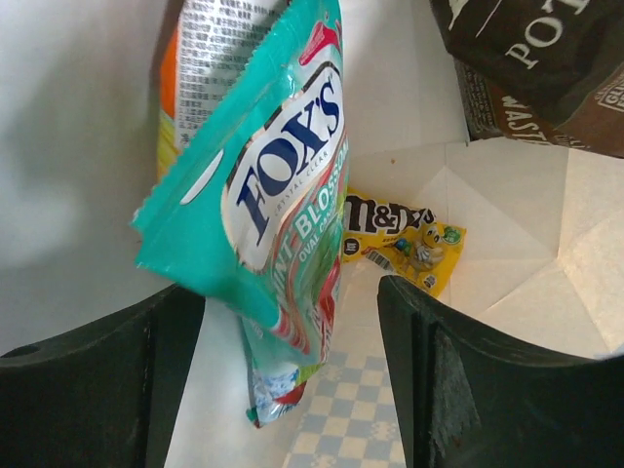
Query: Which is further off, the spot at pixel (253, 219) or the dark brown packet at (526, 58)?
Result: The dark brown packet at (526, 58)
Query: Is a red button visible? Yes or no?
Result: No
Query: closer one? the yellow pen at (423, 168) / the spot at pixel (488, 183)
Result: I can't find the yellow pen in this picture.
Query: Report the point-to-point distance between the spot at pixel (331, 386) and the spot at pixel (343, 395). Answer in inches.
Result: 0.4 inches
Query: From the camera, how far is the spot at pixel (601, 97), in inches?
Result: 6.5 inches
